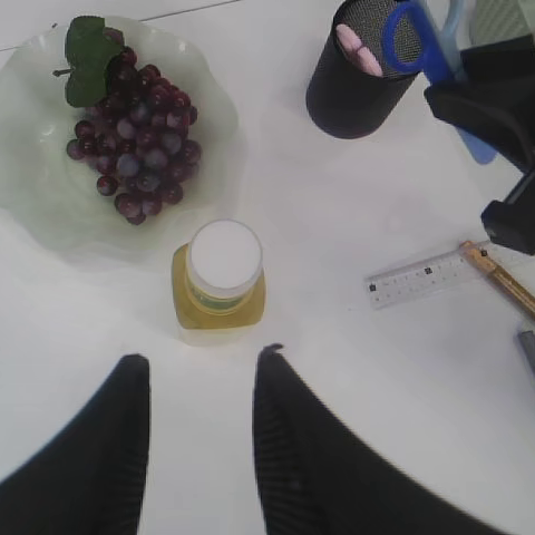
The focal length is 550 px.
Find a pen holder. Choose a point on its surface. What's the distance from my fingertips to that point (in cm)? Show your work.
Where the fingertips would meet: at (202, 393), depth ≈ 12.0 cm
Pen holder: at (351, 100), depth ≈ 46.0 cm
Ahead = object depth - fingertip depth = 46.0 - 12.0 = 34.0 cm
Right of the fingertips ≈ 13.1 cm
Down from the fingertips ≈ -15.6 cm
Total distance = sqrt(ahead^2 + right^2 + down^2) = sqrt(34.0^2 + 13.1^2 + (-15.6)^2) = 39.6 cm
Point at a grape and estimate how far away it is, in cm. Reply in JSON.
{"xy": [106, 183], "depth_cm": 47.4}
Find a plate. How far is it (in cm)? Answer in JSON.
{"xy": [25, 119], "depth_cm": 49.5}
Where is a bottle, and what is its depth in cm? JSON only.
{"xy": [217, 270], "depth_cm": 27.9}
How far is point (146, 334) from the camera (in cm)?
47.7
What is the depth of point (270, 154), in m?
0.518
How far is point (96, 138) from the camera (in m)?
0.484
